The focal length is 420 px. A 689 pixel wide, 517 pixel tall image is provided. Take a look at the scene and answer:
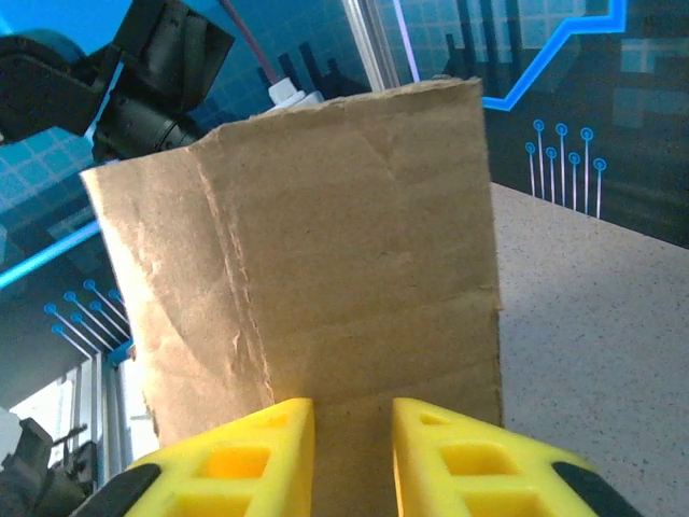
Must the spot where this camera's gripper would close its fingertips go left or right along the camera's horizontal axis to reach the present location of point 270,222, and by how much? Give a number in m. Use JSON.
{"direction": "left", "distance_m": 0.017}

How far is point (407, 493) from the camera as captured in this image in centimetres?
7.4

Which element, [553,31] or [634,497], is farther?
[553,31]

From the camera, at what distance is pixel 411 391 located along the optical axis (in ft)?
0.328

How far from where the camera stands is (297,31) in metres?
0.719

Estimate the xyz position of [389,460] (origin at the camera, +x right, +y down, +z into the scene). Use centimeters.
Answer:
(1.0, 4.8, 10.2)

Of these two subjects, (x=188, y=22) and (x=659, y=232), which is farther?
(x=659, y=232)

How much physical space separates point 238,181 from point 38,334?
82.8cm

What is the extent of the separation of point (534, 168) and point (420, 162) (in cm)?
62.5

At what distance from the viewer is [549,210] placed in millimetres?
634

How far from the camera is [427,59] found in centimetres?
70.5

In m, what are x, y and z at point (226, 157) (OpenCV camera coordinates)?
(-0.024, -0.021, 0.083)

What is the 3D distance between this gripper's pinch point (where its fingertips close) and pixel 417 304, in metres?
0.029

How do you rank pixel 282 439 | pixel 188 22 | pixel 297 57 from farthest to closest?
1. pixel 297 57
2. pixel 188 22
3. pixel 282 439

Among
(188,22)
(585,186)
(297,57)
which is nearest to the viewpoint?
(188,22)

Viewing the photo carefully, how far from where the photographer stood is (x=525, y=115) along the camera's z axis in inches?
23.37

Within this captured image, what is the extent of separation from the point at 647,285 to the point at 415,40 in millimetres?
513

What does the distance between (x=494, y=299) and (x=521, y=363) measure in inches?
16.16

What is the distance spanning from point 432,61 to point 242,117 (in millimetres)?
335

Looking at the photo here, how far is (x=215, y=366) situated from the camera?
10.4 cm

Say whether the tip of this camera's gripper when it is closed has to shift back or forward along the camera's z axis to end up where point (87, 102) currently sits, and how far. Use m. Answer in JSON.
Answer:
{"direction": "forward", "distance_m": 0.193}

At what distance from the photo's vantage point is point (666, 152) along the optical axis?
45.6 centimetres

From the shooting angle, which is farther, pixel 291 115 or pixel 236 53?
pixel 236 53

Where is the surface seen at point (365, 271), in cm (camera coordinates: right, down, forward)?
(0.4, 0.2, 9.2)

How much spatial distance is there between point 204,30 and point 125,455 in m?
0.559

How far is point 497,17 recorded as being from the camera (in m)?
0.541

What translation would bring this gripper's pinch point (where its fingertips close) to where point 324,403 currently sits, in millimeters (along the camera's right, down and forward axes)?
(-6, -3, 3)
